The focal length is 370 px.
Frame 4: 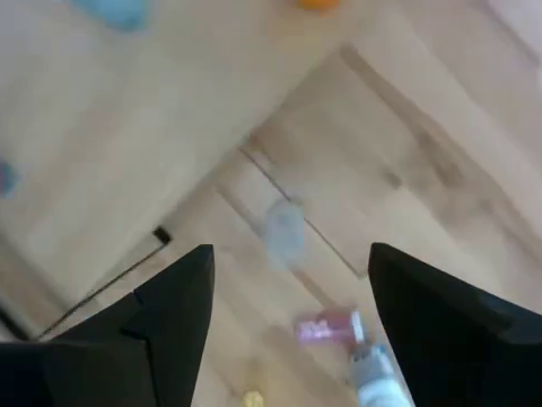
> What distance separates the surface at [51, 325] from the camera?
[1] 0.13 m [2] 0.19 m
[2] 0.19 m
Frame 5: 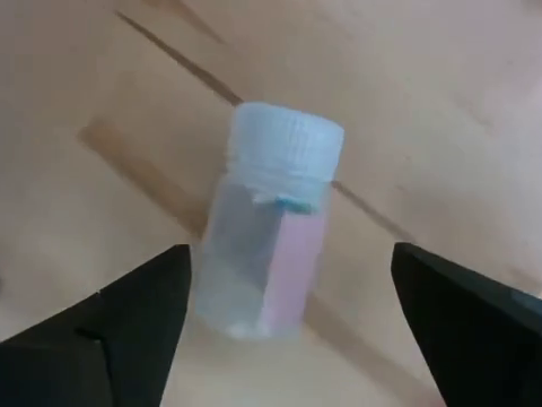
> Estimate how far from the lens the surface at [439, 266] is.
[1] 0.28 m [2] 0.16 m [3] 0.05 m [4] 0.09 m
[4] 0.09 m
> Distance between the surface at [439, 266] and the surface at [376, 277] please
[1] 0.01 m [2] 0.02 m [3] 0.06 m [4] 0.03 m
[4] 0.03 m
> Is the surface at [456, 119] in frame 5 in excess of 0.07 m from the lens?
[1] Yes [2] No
[1] Yes
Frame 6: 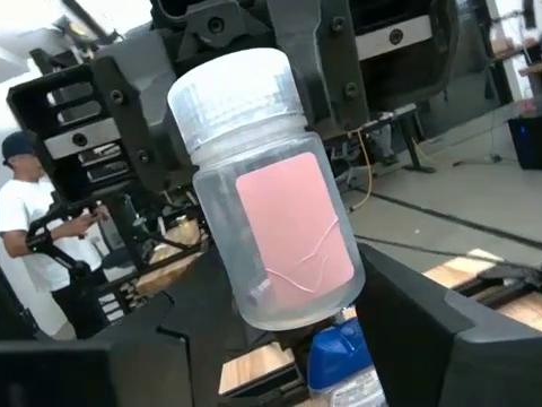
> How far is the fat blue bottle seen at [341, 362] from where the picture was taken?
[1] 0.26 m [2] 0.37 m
[1] 0.26 m
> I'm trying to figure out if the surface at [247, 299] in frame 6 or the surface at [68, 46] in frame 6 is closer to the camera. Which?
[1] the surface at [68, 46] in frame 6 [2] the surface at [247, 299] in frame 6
[2] the surface at [247, 299] in frame 6
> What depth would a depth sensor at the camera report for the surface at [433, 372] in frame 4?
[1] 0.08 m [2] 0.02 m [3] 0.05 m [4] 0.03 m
[1] 0.08 m
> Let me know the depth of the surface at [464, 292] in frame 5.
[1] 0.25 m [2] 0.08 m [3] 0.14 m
[2] 0.08 m
